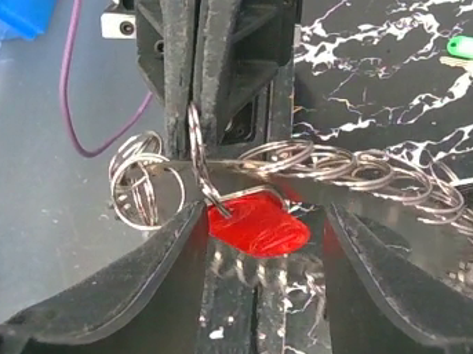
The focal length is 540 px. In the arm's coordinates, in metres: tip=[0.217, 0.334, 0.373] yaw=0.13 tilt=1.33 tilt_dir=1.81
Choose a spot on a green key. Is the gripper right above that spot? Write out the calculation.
Green key: at (459, 47)
Spot straight below the gripper: (450, 335)
Offset right in the image ≈ 0.046 m
Offset up in the image ≈ 0.262 m
Image right, in the arm's axes = (cos(yaw), sin(yaw)) = (cos(0.13), sin(0.13)) = (0.992, 0.130)
Image up, in the arm's axes = (-sin(yaw), cos(yaw)) = (-0.130, 0.992)
Move = offset right × image right + offset up × image up = 0.046 × (0.992, 0.130) + 0.262 × (-0.130, 0.992) = (0.012, 0.266) m
New position = tip + move = (0.217, 0.334) + (0.012, 0.266) = (0.229, 0.600) m
Distance to move = √(0.012² + 0.266²) = 0.266 m
Lined up (within 0.02 m)? 0.266 ≥ 0.02, so no
